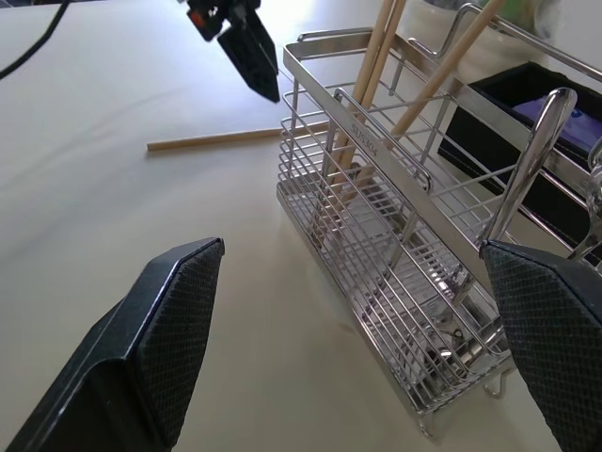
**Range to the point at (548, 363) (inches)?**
2.8

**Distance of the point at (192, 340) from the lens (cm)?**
7.7

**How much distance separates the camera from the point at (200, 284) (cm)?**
8.4

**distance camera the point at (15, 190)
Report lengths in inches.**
12.3

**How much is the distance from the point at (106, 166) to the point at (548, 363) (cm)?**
36.8

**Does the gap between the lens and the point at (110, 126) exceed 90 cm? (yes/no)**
No.

